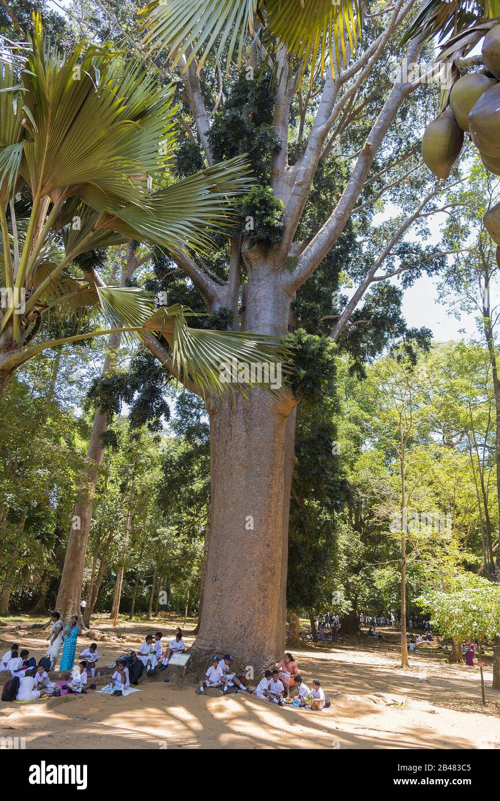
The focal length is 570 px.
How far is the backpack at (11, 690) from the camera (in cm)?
803.1
